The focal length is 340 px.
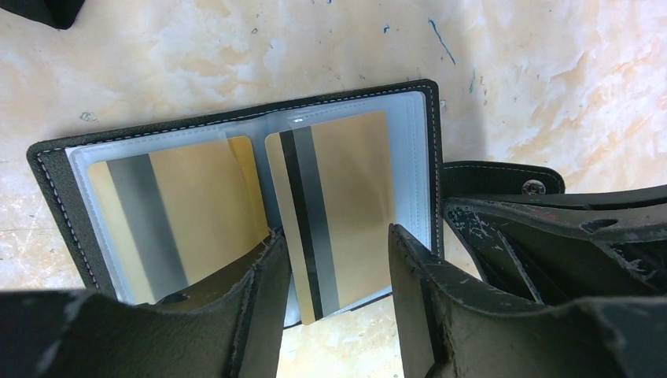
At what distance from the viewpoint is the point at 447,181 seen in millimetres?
173

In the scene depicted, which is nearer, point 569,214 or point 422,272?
point 422,272

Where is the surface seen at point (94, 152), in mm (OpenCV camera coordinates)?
(-84, -13, 116)

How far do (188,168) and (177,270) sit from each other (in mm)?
40

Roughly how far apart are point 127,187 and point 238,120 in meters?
0.046

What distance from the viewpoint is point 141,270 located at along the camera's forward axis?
0.416 ft

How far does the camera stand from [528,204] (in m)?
0.136

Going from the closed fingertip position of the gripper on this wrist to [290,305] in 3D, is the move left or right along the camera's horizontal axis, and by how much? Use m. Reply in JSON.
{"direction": "left", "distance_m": 0.022}

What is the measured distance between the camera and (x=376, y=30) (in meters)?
0.147

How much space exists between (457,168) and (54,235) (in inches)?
6.88

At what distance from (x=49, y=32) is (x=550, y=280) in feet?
0.648

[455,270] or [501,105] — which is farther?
[501,105]

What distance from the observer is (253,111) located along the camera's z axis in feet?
0.449

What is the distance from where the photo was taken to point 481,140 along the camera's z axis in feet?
0.587

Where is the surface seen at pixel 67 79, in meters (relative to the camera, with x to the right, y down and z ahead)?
(-0.095, -0.038, 0.117)

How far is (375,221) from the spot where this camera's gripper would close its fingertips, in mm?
18

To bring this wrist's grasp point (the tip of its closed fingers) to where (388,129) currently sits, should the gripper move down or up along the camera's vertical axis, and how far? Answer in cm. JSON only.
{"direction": "up", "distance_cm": 4.5}

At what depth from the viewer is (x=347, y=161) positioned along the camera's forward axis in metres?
0.141

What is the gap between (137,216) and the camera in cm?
12.1

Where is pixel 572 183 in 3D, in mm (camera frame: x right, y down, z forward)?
(144, -4, 208)

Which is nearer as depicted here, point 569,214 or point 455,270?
point 455,270

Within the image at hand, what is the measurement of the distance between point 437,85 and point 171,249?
5.40 inches

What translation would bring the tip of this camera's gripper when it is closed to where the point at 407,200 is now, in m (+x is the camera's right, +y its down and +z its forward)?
(0.032, -0.014, 0.012)

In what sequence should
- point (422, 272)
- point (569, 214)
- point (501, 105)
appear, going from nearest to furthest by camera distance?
point (422, 272) < point (569, 214) < point (501, 105)

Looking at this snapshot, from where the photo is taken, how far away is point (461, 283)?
84mm

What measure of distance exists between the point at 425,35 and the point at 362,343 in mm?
159

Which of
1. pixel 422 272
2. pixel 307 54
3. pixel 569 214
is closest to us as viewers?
pixel 422 272
